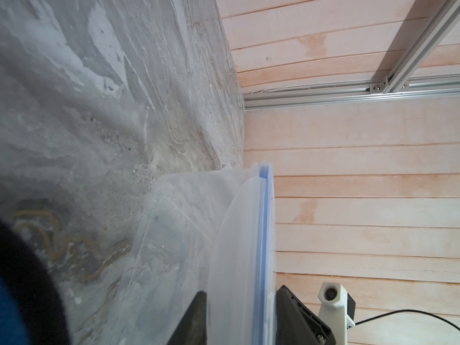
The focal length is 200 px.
Question: The blue cloth located at (8, 336), left of the hand or right of it?
Answer: Should be left.

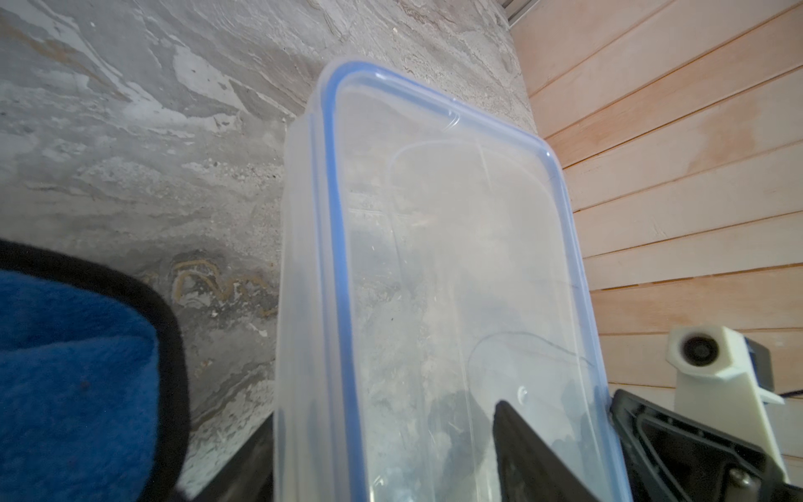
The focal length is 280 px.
Question: The blue cloth located at (79, 358), left of the hand or right of it?
Answer: Should be left.

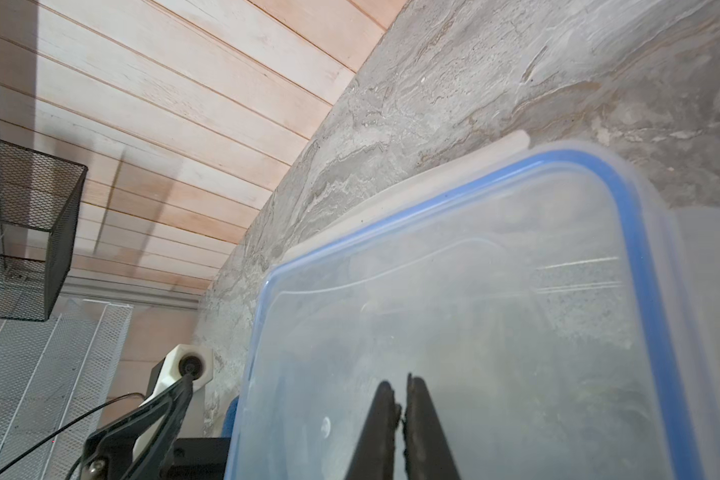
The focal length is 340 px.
Question: The blue-rimmed lid located at (546, 436), left of the hand or right of it?
Answer: Should be right.

